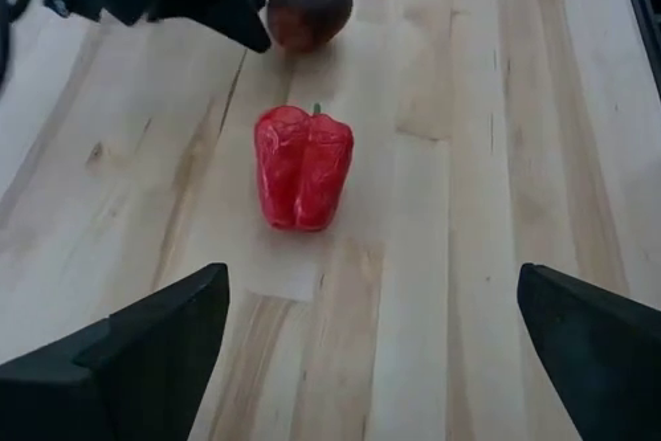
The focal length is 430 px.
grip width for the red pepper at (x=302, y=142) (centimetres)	5
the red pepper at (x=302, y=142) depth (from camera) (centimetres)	26
